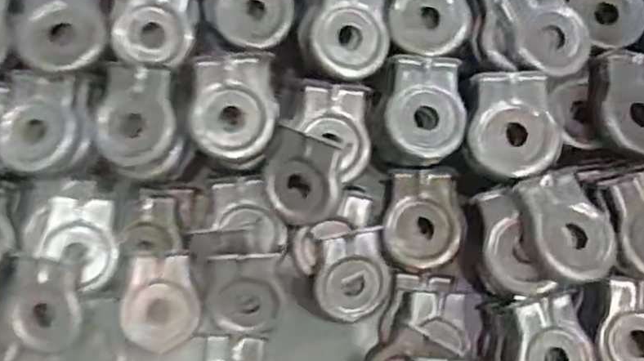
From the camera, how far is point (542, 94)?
2.345ft

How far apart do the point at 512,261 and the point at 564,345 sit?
11.0 cm

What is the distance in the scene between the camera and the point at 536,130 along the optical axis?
0.71 metres

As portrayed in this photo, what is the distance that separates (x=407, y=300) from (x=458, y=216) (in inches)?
4.69

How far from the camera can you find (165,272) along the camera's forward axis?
768 mm

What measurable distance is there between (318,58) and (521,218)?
295mm

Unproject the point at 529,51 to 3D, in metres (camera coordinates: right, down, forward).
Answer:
(0.248, -0.154, 0.764)

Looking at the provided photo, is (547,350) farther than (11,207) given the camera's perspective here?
No

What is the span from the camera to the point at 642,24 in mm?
804

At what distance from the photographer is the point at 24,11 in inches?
29.00

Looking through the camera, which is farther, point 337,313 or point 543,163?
point 337,313

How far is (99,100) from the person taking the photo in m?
0.78

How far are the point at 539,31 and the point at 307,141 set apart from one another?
309 millimetres

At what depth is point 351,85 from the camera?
0.76m

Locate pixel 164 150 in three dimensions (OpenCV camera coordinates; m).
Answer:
(-0.183, -0.035, 0.743)

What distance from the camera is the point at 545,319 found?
71.4cm

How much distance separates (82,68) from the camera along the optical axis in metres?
0.75

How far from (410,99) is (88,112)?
38.5cm

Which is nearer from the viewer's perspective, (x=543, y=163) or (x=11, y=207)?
(x=543, y=163)

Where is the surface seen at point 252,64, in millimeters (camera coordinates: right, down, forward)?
(-81, -135, 745)

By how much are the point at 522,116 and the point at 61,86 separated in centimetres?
52.6
